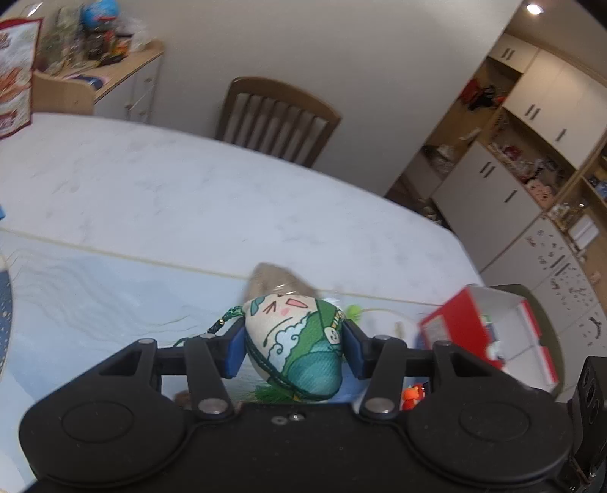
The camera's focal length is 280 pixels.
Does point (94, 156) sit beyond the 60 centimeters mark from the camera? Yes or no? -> No
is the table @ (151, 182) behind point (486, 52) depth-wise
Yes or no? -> No
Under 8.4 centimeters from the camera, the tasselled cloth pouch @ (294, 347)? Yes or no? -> No
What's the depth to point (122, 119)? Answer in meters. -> It's 0.630 meters away.
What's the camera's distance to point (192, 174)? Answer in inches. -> It's roughly 16.4 inches from the lens.
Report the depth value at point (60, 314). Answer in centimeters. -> Point (60, 314) sits about 20.4 centimeters away.
